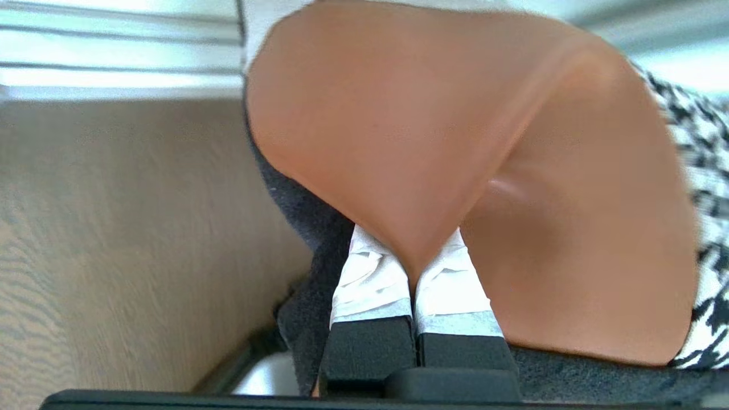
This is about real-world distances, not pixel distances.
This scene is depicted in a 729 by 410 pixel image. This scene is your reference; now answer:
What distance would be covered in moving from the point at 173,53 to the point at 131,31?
0.056m

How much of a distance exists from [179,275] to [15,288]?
8.19 inches

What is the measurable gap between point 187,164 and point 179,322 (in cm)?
26.4

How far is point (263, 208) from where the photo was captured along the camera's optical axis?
2.144 feet

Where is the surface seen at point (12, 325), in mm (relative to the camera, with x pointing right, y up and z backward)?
(-501, -163, -517)

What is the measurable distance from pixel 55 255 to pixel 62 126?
18.8 cm

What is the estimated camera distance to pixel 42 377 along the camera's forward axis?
0.539m

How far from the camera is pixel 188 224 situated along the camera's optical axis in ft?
1.977

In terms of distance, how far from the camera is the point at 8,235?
50.6 cm

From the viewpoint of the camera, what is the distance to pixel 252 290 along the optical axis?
661mm

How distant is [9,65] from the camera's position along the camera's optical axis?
45.5cm

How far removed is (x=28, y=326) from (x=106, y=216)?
185mm

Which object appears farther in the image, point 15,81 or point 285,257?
point 285,257

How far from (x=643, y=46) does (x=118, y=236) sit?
76.9 centimetres

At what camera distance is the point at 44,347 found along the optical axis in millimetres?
536

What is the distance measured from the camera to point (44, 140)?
51.2 cm

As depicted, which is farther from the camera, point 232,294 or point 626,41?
point 232,294

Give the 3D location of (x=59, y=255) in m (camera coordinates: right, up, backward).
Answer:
(-0.447, -0.066, -0.531)

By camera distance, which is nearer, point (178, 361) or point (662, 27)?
point (662, 27)

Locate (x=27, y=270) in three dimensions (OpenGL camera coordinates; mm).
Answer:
(-482, -86, -518)

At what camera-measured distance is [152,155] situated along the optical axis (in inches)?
22.42
